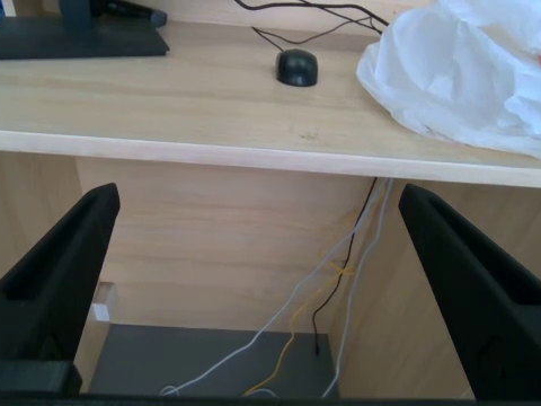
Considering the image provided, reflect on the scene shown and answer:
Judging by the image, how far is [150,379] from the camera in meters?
1.046

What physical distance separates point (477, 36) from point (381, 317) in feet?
2.292

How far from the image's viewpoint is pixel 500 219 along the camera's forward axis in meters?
0.564

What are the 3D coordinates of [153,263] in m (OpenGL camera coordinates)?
(-0.335, -0.174, -1.017)

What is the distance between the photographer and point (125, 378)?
3.403ft

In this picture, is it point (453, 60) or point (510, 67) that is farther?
point (453, 60)

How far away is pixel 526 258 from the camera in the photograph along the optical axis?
0.520 metres

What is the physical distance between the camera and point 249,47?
57.5 centimetres

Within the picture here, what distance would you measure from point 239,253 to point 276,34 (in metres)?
0.568

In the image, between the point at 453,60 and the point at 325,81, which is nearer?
the point at 453,60

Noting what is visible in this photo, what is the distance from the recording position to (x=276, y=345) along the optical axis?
3.839 ft

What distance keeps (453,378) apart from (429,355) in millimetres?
67

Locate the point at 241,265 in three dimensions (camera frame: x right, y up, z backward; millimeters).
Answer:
(-86, -180, -1038)

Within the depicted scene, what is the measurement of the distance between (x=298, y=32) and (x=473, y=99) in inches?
17.88

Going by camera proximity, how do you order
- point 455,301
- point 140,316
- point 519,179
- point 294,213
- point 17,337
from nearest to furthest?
point 17,337, point 455,301, point 519,179, point 294,213, point 140,316

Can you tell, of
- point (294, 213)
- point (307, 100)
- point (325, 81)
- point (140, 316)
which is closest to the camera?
point (307, 100)

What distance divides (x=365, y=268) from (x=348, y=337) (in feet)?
0.760

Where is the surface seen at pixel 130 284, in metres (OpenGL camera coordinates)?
(-0.426, -0.249, -1.069)

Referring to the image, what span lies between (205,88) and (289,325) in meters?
0.949

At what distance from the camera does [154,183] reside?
2.826 feet

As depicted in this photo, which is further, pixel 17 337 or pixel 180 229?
pixel 180 229

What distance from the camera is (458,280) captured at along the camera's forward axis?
0.341 ft

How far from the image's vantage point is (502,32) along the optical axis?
0.485 metres
